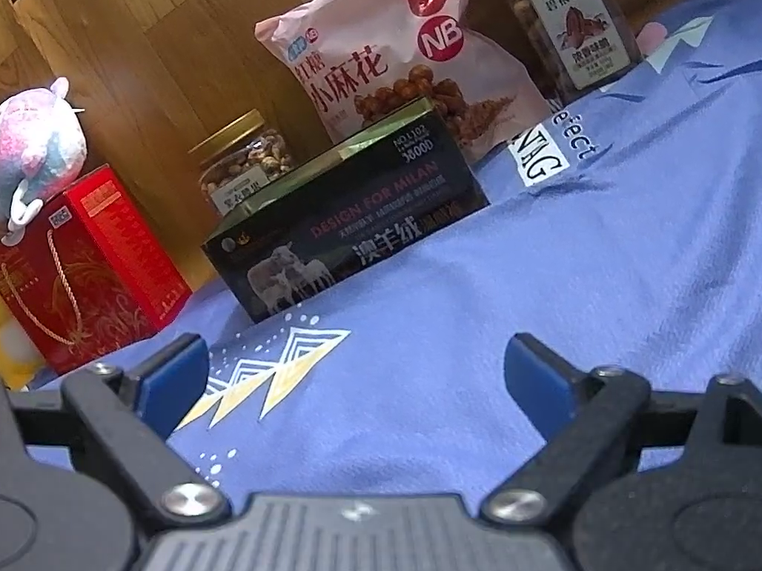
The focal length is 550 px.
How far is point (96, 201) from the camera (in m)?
0.589
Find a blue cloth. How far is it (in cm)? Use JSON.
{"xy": [761, 208], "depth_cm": 19.8}
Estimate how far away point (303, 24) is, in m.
0.532
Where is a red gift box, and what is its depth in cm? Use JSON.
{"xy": [86, 282], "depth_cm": 58.2}
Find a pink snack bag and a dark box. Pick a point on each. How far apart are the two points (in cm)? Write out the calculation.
Pink snack bag: at (382, 38), depth ≈ 50.4 cm
Dark box: at (395, 181), depth ≈ 38.5 cm
Offset in the image plane ≈ 14.3 cm
Depth offset = 50.4 - 38.5 = 11.9 cm
Distance = √(offset in the image plane² + depth offset²) = √(14.3² + 11.9²) = 18.6 cm
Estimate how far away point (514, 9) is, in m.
0.461
